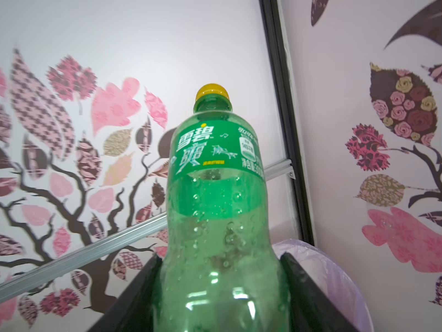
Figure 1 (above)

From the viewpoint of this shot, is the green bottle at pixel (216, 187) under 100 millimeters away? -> yes
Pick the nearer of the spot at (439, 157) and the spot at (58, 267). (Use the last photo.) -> spot at (439, 157)
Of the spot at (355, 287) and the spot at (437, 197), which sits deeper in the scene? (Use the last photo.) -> spot at (355, 287)
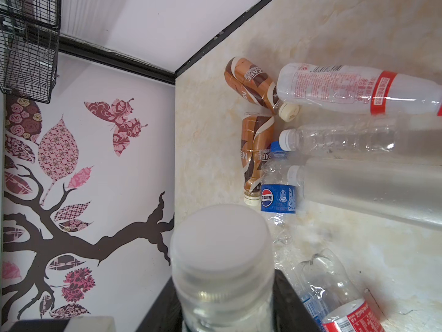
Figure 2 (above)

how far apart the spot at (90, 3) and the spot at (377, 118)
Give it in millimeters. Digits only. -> 626
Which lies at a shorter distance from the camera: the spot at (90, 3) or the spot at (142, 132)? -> spot at (90, 3)
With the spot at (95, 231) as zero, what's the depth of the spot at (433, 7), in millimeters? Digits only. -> -418
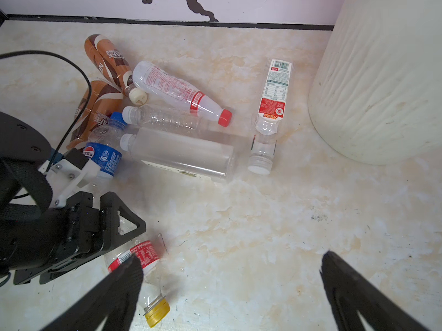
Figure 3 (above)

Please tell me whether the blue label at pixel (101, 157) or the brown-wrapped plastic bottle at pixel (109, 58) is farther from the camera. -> brown-wrapped plastic bottle
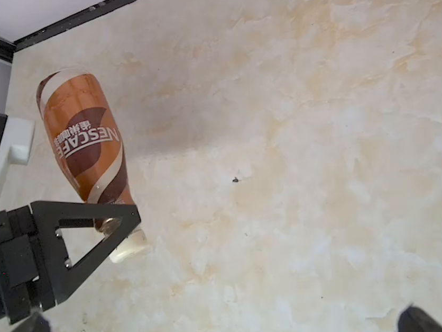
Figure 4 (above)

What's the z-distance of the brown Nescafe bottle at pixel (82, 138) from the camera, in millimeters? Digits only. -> 303
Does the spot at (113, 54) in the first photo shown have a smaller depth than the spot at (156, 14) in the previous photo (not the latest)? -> yes
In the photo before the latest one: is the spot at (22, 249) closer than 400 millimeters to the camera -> yes
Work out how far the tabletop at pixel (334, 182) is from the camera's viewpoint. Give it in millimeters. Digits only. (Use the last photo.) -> 370
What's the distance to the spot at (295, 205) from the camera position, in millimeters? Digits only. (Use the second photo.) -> 355
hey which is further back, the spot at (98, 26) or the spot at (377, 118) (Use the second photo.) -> spot at (98, 26)
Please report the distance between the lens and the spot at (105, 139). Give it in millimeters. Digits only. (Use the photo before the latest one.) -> 339
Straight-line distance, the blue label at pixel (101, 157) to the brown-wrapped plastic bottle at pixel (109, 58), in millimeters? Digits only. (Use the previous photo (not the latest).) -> 201
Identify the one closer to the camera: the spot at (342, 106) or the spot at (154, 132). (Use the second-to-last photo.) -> spot at (342, 106)
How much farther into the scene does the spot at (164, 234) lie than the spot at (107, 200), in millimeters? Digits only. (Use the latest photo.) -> 173
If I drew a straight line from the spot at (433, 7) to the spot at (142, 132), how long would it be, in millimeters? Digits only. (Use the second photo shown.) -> 723
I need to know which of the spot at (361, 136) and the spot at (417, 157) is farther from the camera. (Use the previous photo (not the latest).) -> spot at (417, 157)
